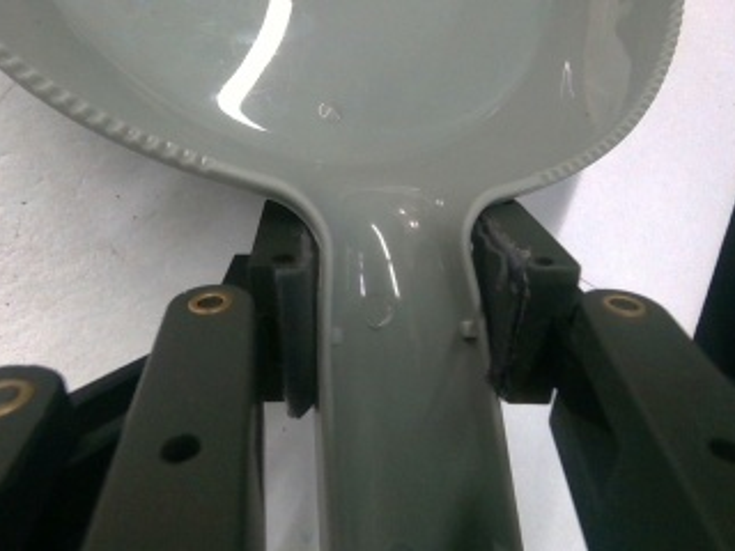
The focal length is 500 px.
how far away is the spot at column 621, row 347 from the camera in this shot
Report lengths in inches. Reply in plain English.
The camera is separated from the spot at column 621, row 347 by 2.7 in.
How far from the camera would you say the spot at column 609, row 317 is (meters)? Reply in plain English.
Measured from the camera, the spot at column 609, row 317 is 0.076 m away.
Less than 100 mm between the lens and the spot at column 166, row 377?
yes
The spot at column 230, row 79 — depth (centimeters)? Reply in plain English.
Relative to the camera, the spot at column 230, row 79 sits at a depth of 11.2 cm.
